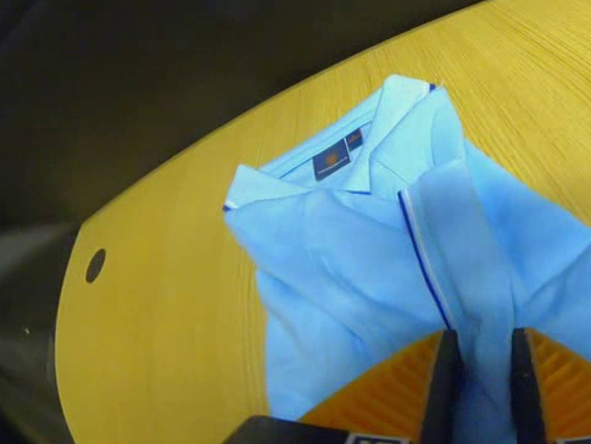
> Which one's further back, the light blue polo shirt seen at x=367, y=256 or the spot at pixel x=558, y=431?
the light blue polo shirt seen at x=367, y=256
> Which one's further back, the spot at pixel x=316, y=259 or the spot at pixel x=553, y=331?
the spot at pixel x=316, y=259
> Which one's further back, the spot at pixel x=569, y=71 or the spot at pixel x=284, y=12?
the spot at pixel x=284, y=12
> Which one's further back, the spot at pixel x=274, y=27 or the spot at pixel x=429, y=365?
the spot at pixel x=274, y=27
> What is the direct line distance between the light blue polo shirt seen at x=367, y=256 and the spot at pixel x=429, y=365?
approx. 2.8 inches
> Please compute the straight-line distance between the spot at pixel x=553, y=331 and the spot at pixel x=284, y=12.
approx. 13.1 inches
